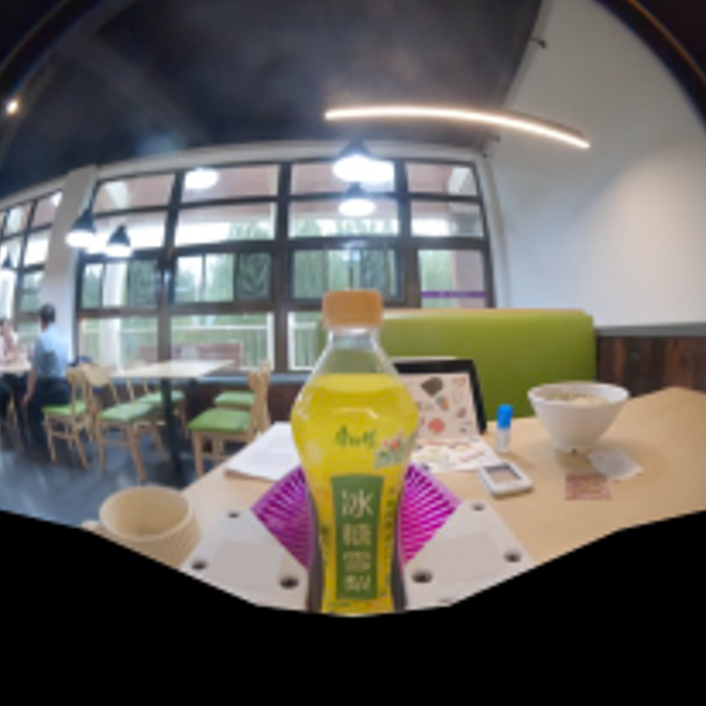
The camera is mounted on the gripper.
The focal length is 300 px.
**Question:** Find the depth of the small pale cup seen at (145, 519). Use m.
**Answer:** 0.18 m

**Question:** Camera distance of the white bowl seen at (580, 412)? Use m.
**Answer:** 0.35 m

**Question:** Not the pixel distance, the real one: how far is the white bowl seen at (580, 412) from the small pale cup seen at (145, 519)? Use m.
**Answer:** 0.56 m

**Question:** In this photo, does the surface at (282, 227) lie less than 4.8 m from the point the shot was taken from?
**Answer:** yes

